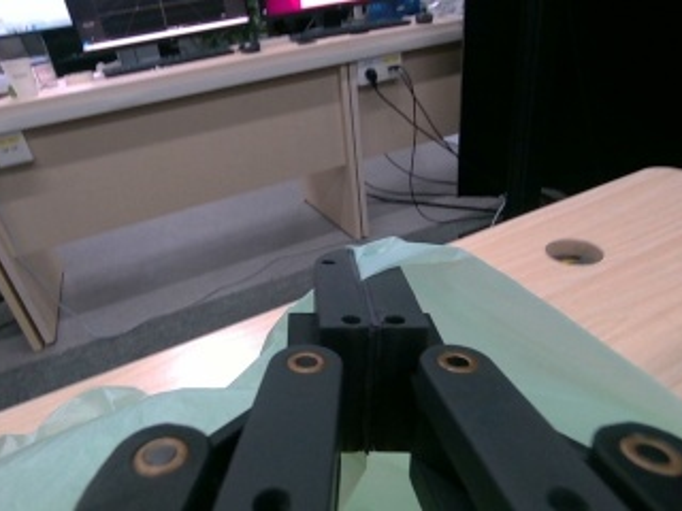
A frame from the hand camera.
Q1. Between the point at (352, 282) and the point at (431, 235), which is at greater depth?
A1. point at (431, 235)

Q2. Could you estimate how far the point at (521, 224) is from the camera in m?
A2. 0.51

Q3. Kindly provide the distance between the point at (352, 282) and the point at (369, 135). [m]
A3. 1.67

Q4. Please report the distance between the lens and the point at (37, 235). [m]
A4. 1.33

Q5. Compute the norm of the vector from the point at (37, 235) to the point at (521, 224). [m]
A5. 1.38

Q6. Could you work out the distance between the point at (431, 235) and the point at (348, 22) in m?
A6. 0.90

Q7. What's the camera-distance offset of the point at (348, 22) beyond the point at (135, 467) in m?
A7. 1.76

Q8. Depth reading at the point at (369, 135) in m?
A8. 1.70

